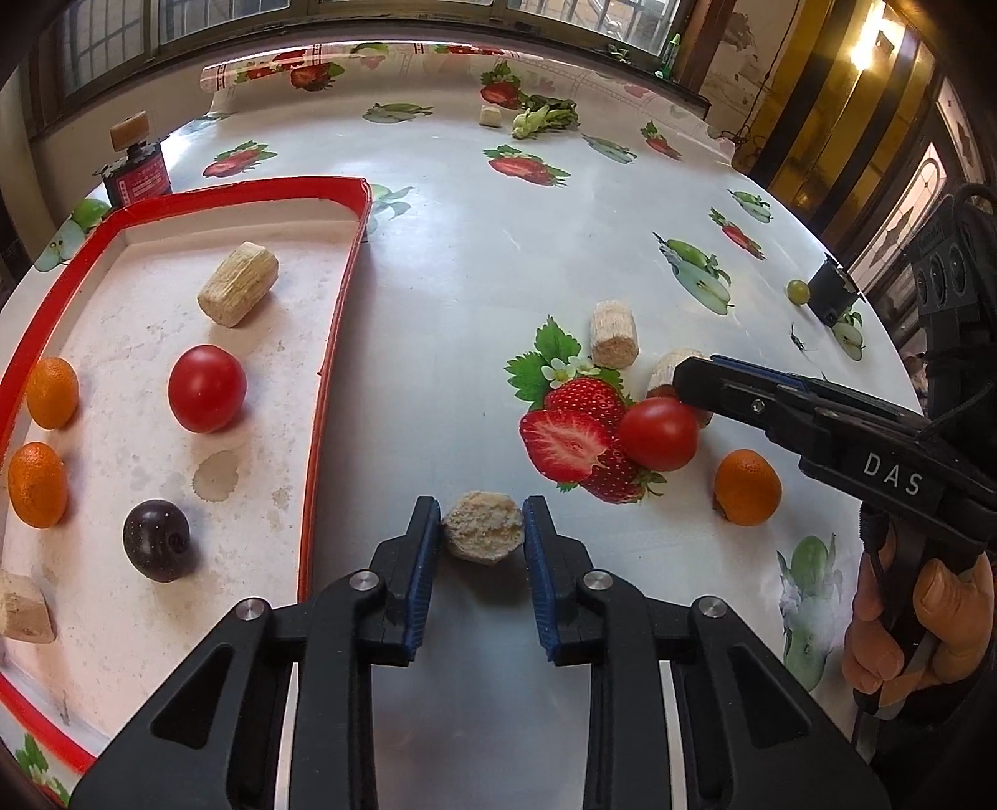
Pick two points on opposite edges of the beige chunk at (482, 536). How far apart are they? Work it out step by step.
Actual size ≈ 2.3 cm
Edges: (482, 491), (482, 564)
Size in pixels = 564 - 491 = 73 px
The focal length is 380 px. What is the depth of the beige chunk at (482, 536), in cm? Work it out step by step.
Distance = focal length × actual size / size in pixels = 380 × 2.3 / 73 = 12.0 cm
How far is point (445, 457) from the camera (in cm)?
14.2
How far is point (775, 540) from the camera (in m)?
0.15
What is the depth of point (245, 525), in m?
0.11
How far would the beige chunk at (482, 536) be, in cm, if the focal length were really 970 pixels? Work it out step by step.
Distance = focal length × actual size / size in pixels = 970 × 2.3 / 73 = 30.6 cm
